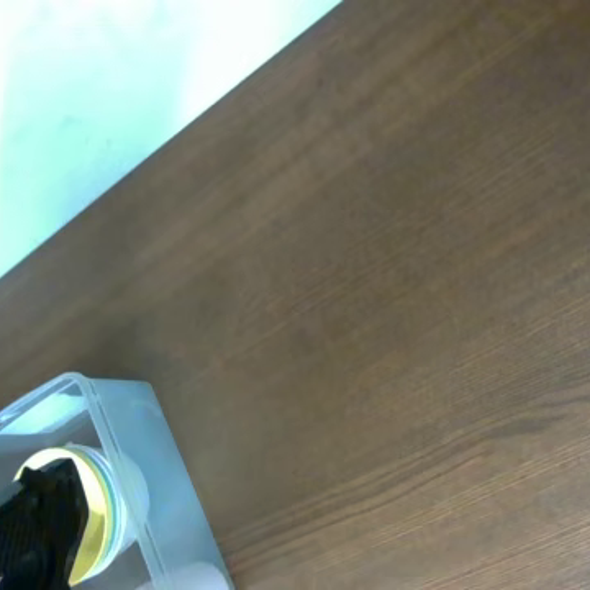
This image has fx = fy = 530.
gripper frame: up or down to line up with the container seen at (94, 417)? down
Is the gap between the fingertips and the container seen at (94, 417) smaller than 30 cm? no
